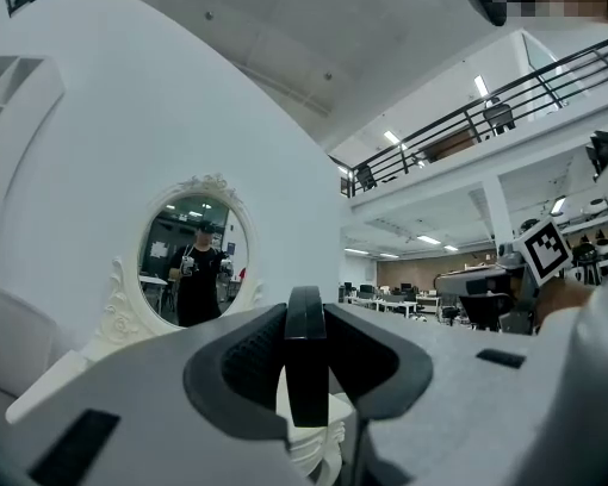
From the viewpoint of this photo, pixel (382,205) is 3.0 m away.
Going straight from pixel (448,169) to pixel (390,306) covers 4.9 m.
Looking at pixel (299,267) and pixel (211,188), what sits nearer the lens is pixel (211,188).
